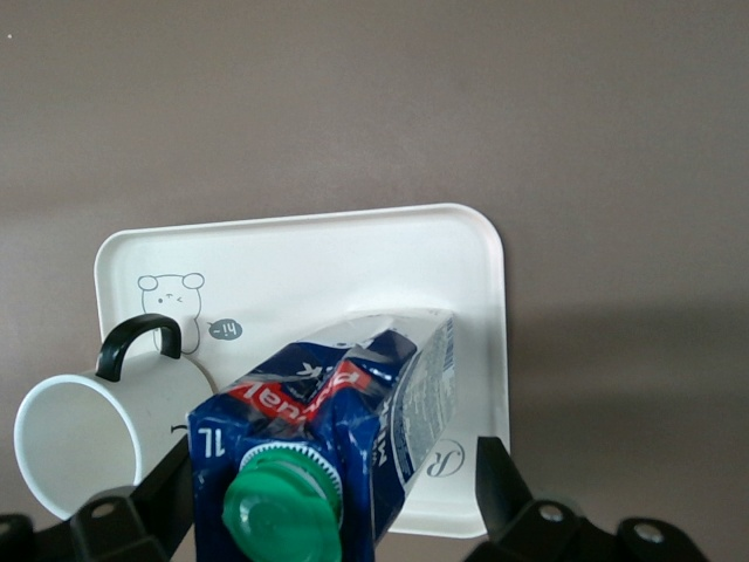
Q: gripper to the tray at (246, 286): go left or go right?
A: Left.
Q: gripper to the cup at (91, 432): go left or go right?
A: Left.
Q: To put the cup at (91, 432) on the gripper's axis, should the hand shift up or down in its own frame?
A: Down.
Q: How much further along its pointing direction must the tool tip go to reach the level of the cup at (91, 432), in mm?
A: 156 mm.
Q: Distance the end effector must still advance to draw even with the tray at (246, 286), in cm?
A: 17.5 cm.
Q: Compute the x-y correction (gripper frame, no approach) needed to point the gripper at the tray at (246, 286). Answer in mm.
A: 84 mm to the left / 37 mm up.
